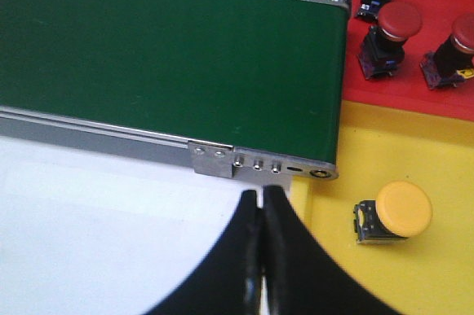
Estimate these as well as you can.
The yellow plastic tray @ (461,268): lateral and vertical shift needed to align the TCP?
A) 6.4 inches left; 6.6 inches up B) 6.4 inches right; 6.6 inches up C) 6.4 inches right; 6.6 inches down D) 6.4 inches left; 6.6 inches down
C

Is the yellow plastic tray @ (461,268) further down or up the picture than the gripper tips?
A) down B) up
A

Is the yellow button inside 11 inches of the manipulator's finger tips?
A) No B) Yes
B

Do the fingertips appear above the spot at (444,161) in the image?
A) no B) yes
A

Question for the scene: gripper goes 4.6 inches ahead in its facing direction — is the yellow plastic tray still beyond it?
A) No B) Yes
B

